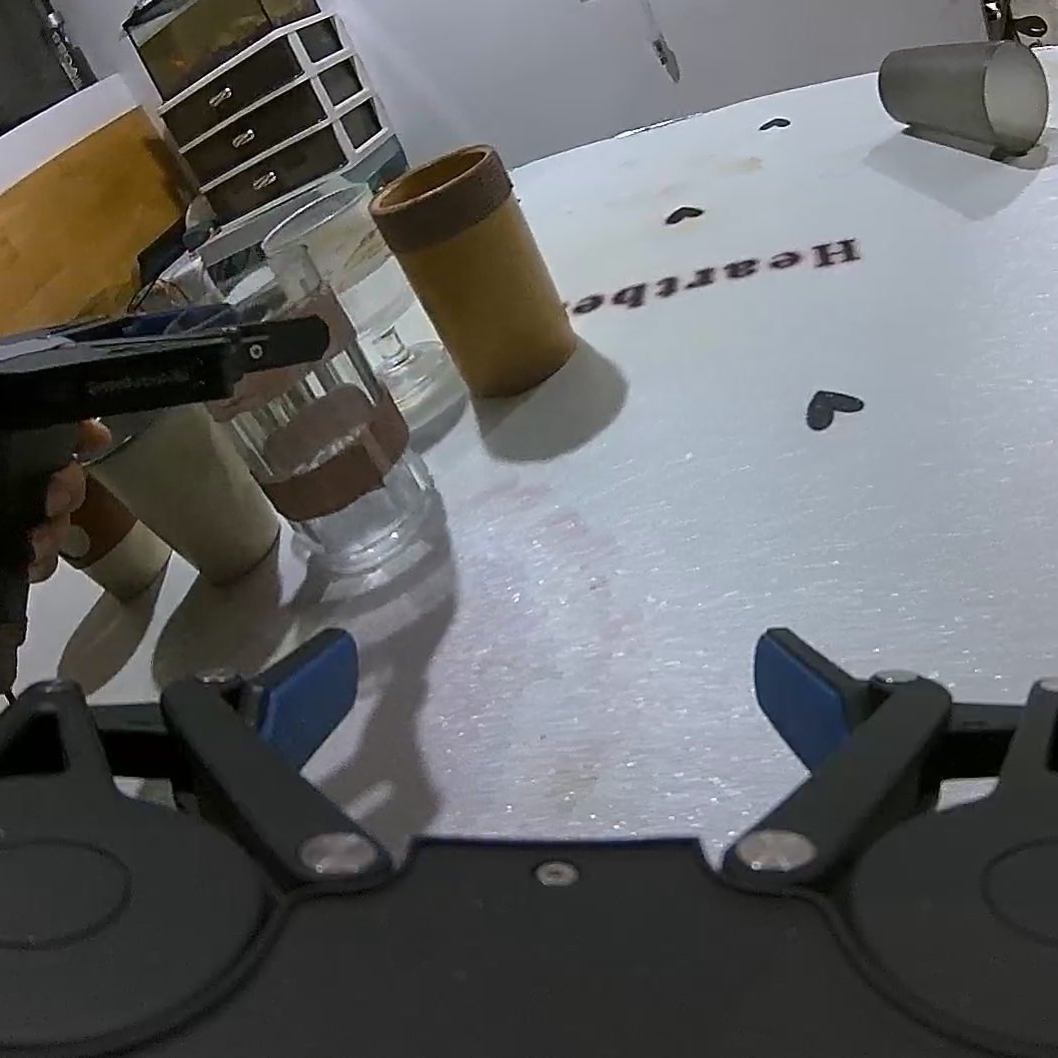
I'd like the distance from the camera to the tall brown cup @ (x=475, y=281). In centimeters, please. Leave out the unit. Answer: 36.2
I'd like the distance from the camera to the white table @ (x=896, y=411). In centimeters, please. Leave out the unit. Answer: 27.6
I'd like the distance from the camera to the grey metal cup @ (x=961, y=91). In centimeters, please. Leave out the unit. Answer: 38.1
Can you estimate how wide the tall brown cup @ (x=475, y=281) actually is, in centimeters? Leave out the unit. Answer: 6.7
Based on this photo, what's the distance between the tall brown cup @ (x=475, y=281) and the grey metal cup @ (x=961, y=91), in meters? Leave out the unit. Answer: 0.328
